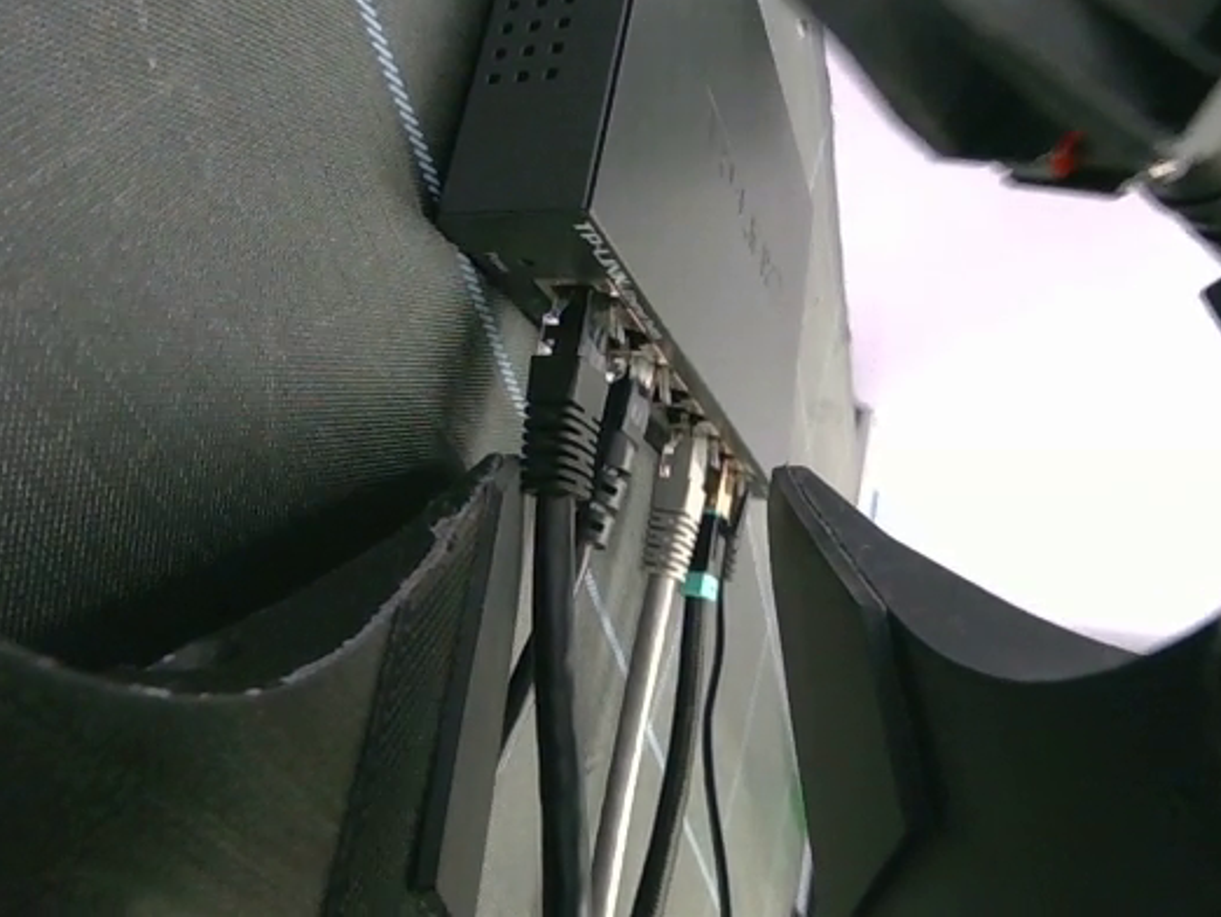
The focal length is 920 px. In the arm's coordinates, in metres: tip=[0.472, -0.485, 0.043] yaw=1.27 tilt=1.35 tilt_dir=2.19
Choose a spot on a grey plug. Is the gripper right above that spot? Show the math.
Grey plug: pixel (672, 497)
Going straight down, the gripper lands at: (600, 471)
Offset right in the picture ≈ 0.057 m
Offset up in the picture ≈ -0.013 m
Picture right, in the arm's axes = (cos(yaw), sin(yaw)) = (cos(1.27), sin(1.27)) = (0.296, 0.955)
Picture up, in the arm's axes = (-sin(yaw), cos(yaw)) = (-0.955, 0.296)
Move = offset right × picture right + offset up × picture up = 0.057 × (0.296, 0.955) + (-0.013) × (-0.955, 0.296) = (0.029, 0.051) m
New position = tip + move = (0.472, -0.485) + (0.029, 0.051) = (0.501, -0.434) m
Length of the move = √(0.029² + 0.051²) = 0.059 m
Lined up (within 0.02 m)? 0.059 ≥ 0.02, so no
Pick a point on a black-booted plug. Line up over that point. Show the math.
Black-booted plug: pixel (564, 415)
Going straight down, the gripper lands at: (600, 471)
Offset right in the picture ≈ -0.009 m
Offset up in the picture ≈ 0.009 m
Picture right, in the arm's axes = (cos(yaw), sin(yaw)) = (cos(1.27), sin(1.27)) = (0.296, 0.955)
Picture up, in the arm's axes = (-sin(yaw), cos(yaw)) = (-0.955, 0.296)
Move = offset right × picture right + offset up × picture up = -0.009 × (0.296, 0.955) + 0.009 × (-0.955, 0.296) = (-0.011, -0.006) m
New position = tip + move = (0.472, -0.485) + (-0.011, -0.006) = (0.461, -0.491) m
Length of the move = √((-0.011)² + (-0.006)²) = 0.013 m
Lined up already (within 0.02 m)? 0.013 < 0.02, so yes
